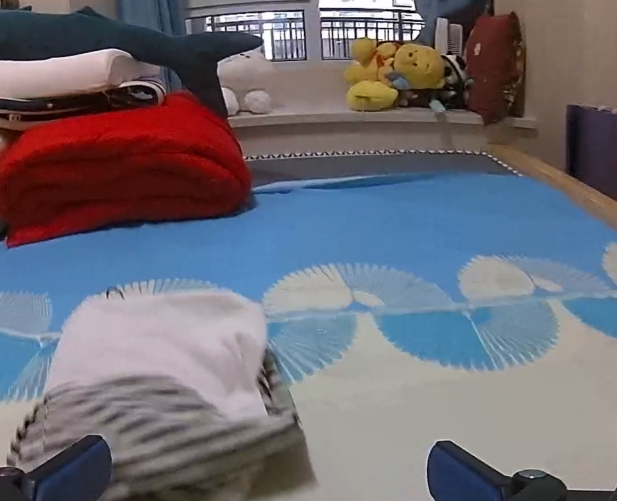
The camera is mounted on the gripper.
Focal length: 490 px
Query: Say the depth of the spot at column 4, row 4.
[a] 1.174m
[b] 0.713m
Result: a
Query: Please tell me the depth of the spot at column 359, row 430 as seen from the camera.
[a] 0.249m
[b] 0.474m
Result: b
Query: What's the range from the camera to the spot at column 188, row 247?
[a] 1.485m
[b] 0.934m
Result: b
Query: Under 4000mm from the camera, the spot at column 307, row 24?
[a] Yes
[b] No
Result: a
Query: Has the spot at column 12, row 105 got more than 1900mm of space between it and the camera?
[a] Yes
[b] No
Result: b
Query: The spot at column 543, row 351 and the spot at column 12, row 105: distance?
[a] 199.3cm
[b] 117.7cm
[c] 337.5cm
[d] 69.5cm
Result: b
